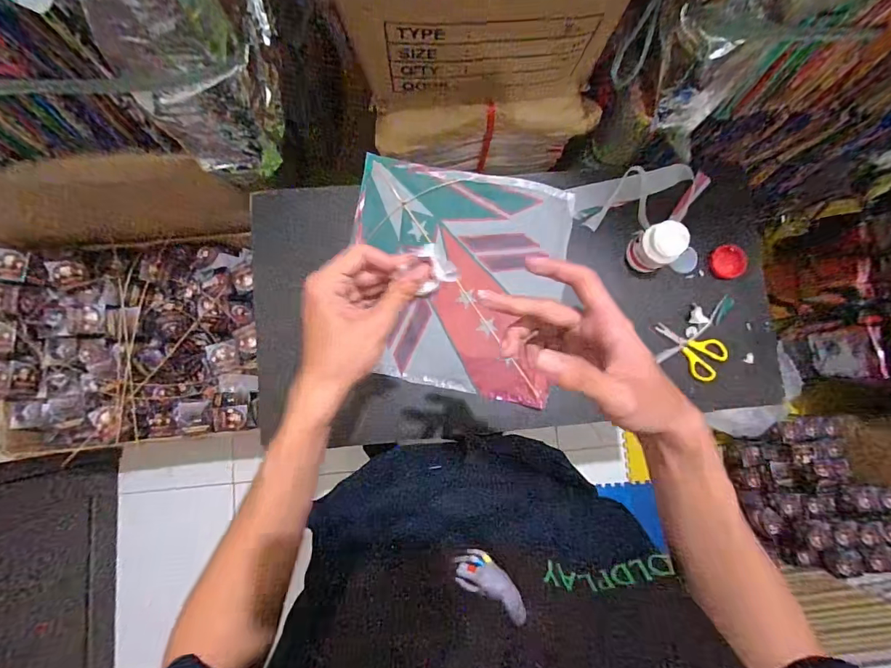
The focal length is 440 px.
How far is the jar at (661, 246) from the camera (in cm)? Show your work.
Opposite edges: (628, 264), (687, 228)
True span ≈ 10.1 cm
Apparent span = √((687 − 628)² + (264 − 228)²) = 69 px
Depth = focal length × true span / apparent span = 440 × 10.1 / 69 = 64.4 cm
